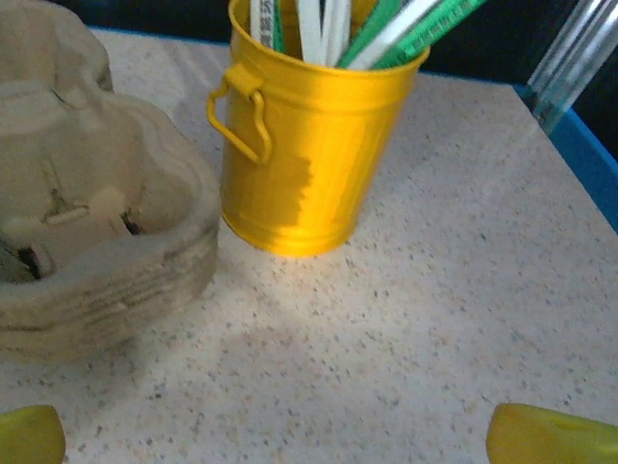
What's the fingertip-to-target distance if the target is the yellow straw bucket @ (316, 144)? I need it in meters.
0.136 meters
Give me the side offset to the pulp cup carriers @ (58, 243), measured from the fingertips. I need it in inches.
3.7 inches to the left
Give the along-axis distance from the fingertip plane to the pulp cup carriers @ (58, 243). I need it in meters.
0.107 meters
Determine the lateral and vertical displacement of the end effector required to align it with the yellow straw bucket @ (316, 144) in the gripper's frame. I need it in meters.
0.020 meters to the right, 0.037 meters up
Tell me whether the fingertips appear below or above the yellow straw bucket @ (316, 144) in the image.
below
